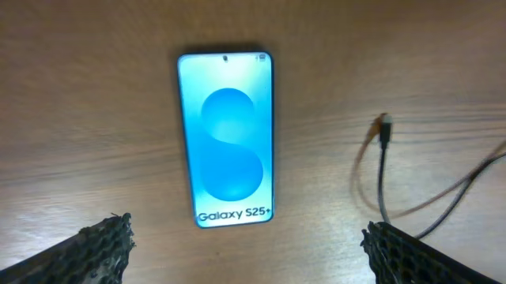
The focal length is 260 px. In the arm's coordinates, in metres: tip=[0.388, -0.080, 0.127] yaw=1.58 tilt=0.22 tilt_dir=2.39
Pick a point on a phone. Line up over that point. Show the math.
Phone: pixel (225, 78)
Spot straight below the gripper: (229, 138)
Error right in the image ≈ -0.003 m
Error up in the image ≈ 0.049 m
Image right, in the arm's axes = (cos(yaw), sin(yaw)) = (cos(1.58), sin(1.58)) = (-0.009, 1.000)
Image up, in the arm's axes = (-sin(yaw), cos(yaw)) = (-1.000, -0.009)
Move = error right · image right + error up · image up = -0.003 · (-0.009, 1.000) + 0.049 · (-1.000, -0.009) = (-0.049, -0.003) m
Goal = tip + move = (0.388, -0.080) + (-0.049, -0.003) = (0.339, -0.083) m
Length of the move = √((-0.049)² + (-0.003)²) = 0.049 m
Lined up to begin with (within 0.02 m)? 0.049 ≥ 0.02, so no
